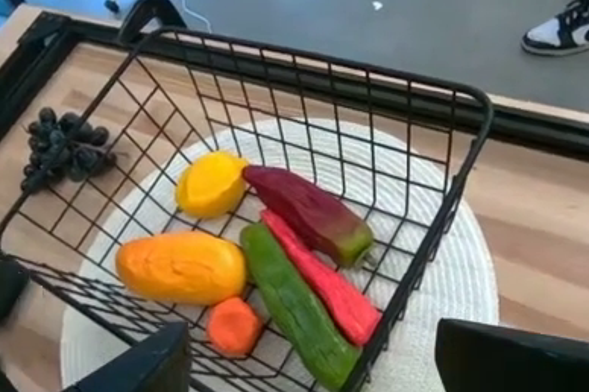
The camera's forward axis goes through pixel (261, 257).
**Starting at the gripper's fingertips, how far do you go along each camera axis (x right, y down, z forward) to get to the green cucumber? Answer in cm as x, y, z.**
(0.5, 1.5, 24.3)

